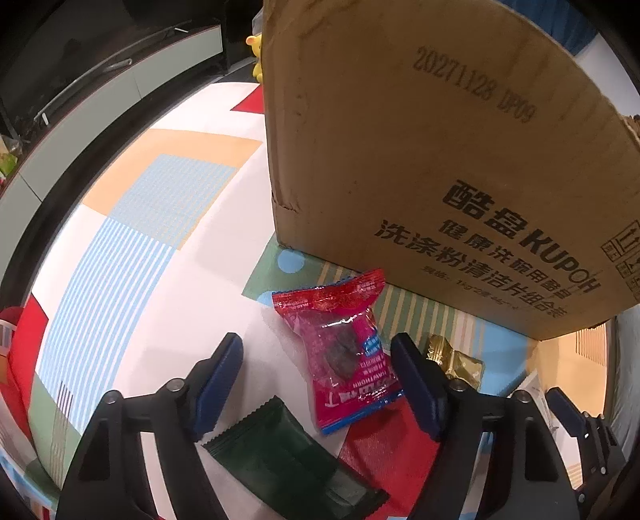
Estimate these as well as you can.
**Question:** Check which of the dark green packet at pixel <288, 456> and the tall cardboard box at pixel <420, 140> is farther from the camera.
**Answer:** The dark green packet

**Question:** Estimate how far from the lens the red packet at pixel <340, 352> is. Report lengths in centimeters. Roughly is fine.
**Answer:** Approximately 11 cm

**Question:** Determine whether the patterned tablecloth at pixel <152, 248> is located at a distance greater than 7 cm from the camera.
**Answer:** Yes

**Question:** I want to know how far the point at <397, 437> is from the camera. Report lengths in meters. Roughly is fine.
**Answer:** Approximately 0.11 m

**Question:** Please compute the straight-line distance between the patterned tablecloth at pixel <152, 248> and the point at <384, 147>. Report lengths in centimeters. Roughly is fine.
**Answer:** Approximately 17 cm

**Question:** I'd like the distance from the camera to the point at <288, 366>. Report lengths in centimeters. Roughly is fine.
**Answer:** Approximately 13 cm

